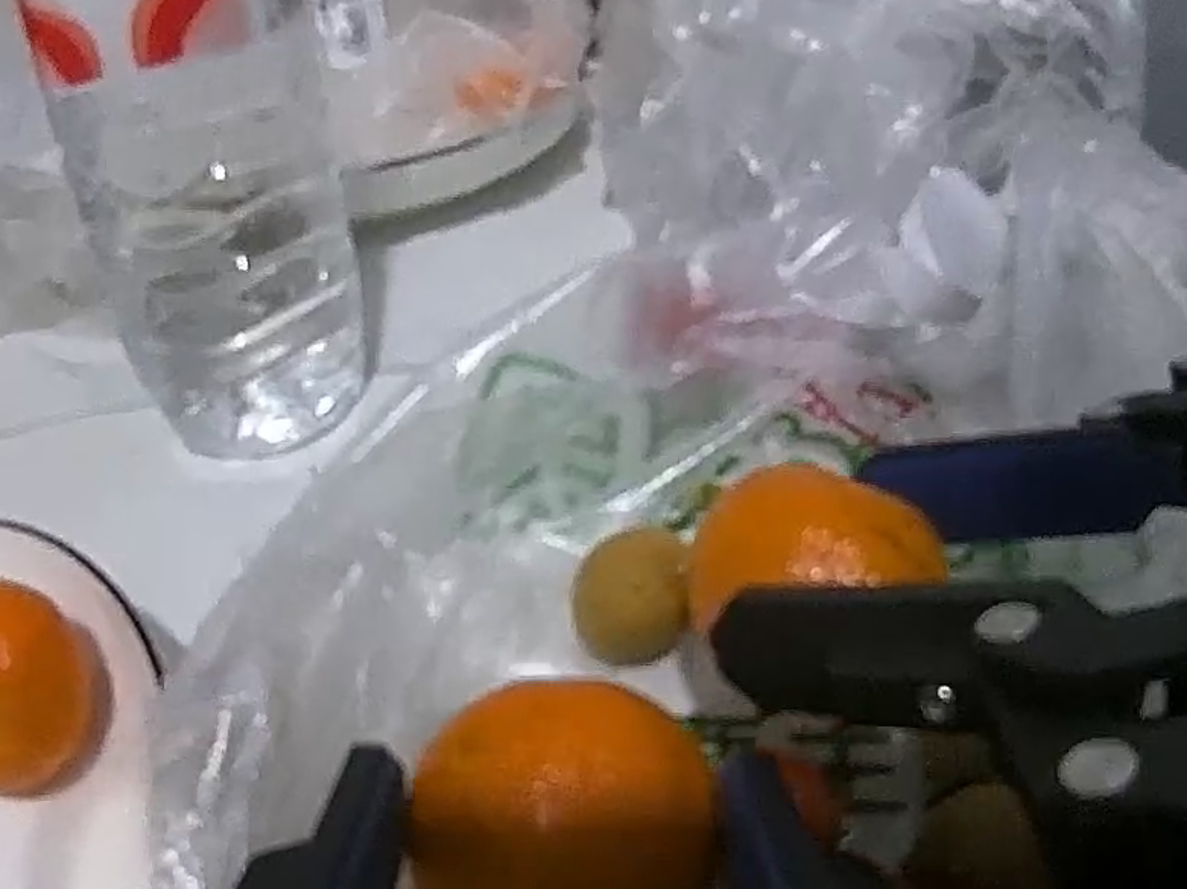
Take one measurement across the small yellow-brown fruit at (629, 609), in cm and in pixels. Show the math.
Real size ~ 2.6 cm
Opposite edges: (629, 531), (629, 664)
Apparent size = 664 - 531 = 133 px
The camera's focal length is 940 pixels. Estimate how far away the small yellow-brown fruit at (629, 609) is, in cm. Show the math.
Distance = focal length * real size / apparent size = 940 * 2.6 / 133 = 18.4 cm
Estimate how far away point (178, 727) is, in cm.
11.7
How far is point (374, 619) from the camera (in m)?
0.17
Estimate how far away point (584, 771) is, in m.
0.11
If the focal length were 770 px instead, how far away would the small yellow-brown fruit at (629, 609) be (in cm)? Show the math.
Distance = focal length * real size / apparent size = 770 * 2.6 / 133 = 15.1 cm
